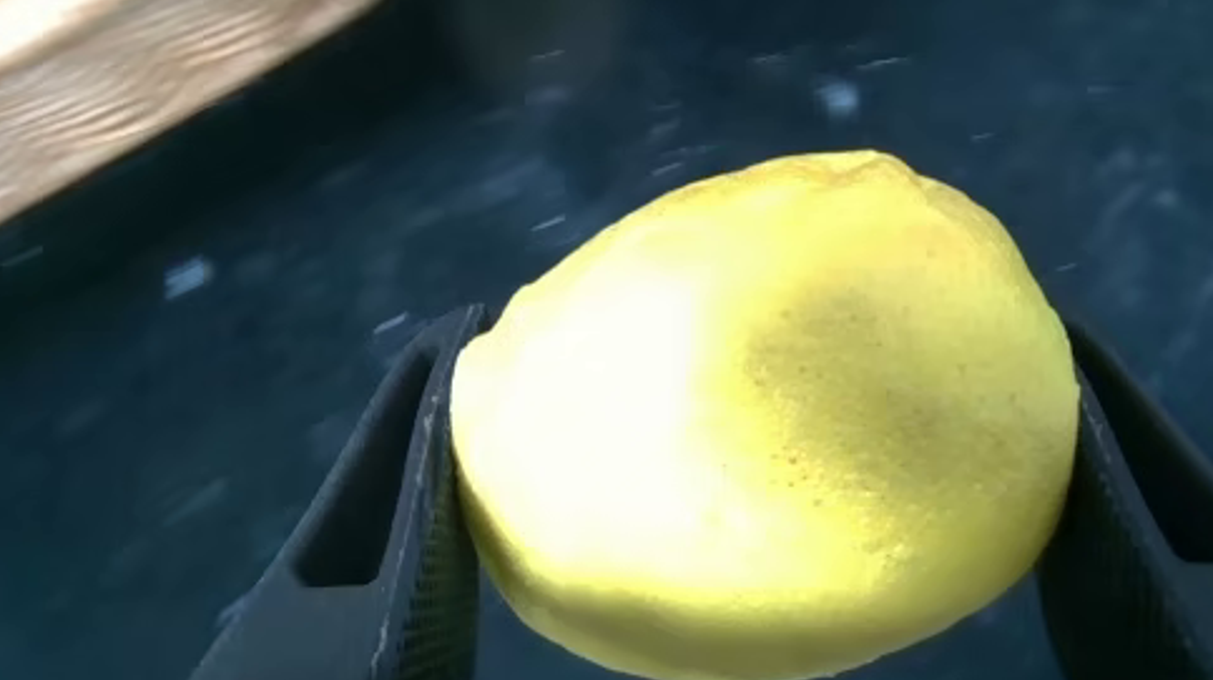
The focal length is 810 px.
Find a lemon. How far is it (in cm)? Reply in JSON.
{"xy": [767, 395], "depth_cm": 7.6}
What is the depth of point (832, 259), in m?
0.079
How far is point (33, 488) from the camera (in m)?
0.184
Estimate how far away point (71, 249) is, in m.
0.179
